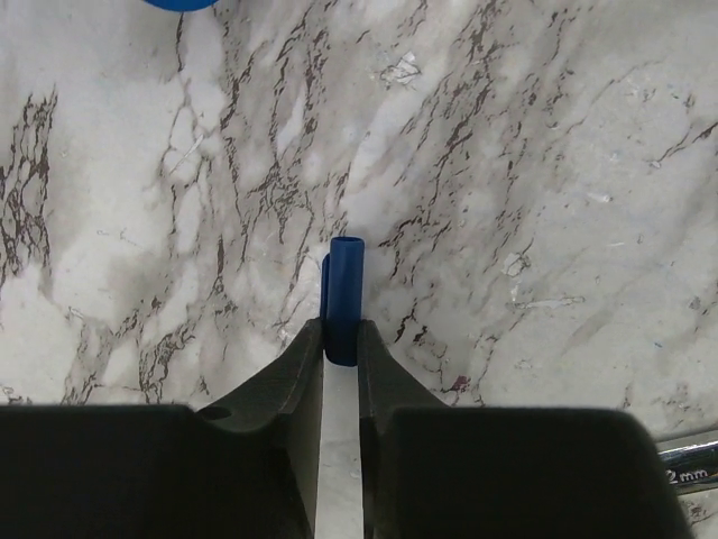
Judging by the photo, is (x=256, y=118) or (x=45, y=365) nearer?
(x=256, y=118)

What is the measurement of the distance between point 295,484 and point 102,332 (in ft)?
0.407

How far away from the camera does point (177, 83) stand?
140 millimetres

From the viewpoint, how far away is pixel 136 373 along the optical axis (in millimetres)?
170

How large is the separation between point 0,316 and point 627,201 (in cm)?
23.0

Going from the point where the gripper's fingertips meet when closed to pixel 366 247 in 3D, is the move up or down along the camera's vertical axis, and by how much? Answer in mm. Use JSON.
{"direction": "up", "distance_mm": 28}

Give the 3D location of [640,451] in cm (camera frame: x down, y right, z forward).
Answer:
(1.3, 2.1, 3.2)

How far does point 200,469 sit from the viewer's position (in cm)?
4.4

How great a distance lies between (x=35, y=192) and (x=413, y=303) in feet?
0.462

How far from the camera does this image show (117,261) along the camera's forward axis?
0.159 m

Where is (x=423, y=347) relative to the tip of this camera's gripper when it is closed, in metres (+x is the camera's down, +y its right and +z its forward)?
(0.006, 0.028, 0.002)

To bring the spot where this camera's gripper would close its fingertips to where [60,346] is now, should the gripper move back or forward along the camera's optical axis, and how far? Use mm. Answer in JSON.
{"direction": "forward", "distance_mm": 23}

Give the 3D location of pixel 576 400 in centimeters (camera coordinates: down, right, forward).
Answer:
(4.3, 7.3, 14.9)

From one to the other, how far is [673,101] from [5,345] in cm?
25.0

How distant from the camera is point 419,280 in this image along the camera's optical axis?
145 millimetres

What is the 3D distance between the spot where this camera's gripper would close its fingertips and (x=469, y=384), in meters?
0.048

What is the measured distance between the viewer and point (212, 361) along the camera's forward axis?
164 millimetres

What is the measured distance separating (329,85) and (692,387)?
5.97 inches

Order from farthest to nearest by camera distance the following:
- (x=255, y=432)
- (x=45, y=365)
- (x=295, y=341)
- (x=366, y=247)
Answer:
(x=45, y=365) → (x=366, y=247) → (x=295, y=341) → (x=255, y=432)

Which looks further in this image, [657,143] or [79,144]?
[79,144]

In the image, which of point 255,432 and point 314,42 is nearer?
point 255,432

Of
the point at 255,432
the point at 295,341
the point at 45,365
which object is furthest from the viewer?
the point at 45,365

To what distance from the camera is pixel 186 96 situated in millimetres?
140

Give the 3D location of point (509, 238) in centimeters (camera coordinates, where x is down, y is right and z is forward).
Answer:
(-1.1, 4.6, 13.8)

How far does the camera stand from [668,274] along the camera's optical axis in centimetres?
13.4

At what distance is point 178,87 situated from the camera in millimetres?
140
